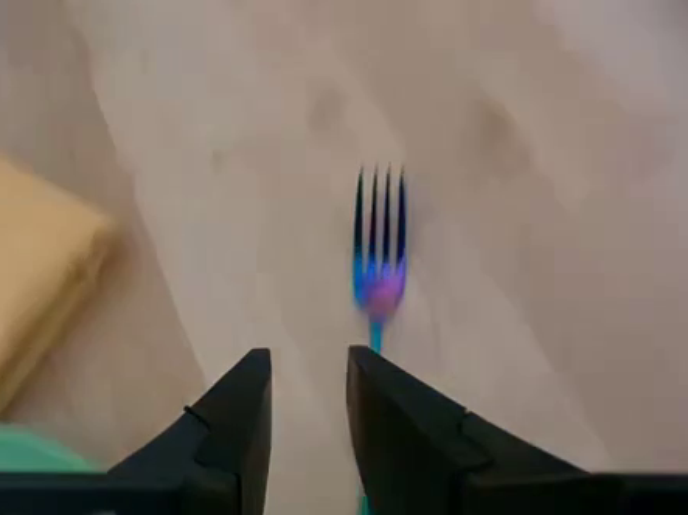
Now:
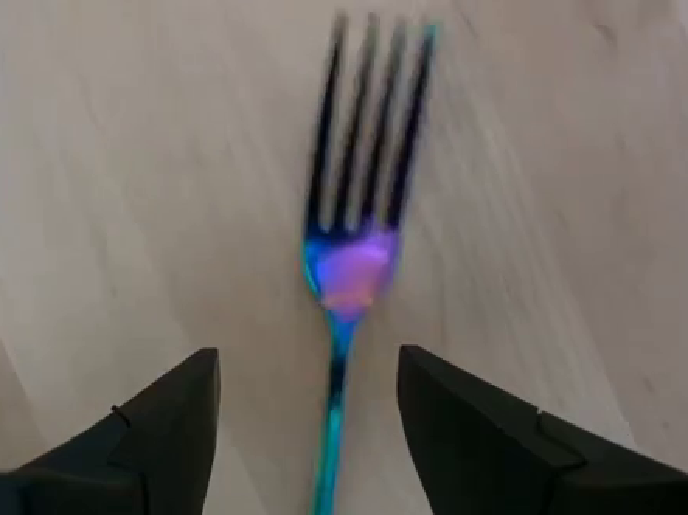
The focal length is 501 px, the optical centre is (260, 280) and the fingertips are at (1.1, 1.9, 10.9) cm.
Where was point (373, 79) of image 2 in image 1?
[379, 194]
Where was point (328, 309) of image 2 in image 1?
[367, 313]
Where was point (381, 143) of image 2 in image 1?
[387, 223]
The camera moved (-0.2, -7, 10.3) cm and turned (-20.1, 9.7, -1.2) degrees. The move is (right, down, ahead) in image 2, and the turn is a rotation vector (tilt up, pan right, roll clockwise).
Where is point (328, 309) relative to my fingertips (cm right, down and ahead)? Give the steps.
In image 1: (367, 313)
Lens distortion: small
With the camera's turn undone = (367, 313) rotated by (20.1, -9.7, 1.2) degrees = (283, 135)
Parallax in y = 135 - 309 = -174 px
Pixels from centre = 135 - 280 = -145 px
Depth = (focal length * move down - pixels from centre * move ahead) / parallax = (501 * (-7) - (-145) * 10.3) / (-174) = (-3507 - (-1493.5)) / (-174) = -2013.5 / (-174) = 11.6 cm
Right of the camera = (x - centre x) * depth / focal length = (328 - 260) * 11.6 / 501 = 1.6 cm
Down from the camera = (y - centre y) * depth / focal length = (309 - 280) * 11.6 / 501 = 0.7 cm
Offset = (right, down, depth) - fingertips = (1.6, 0.7, 11.6) - (1.1, 1.9, 10.9) = (0.5, -1.2, 0.7) cm
Between the fingers? maybe
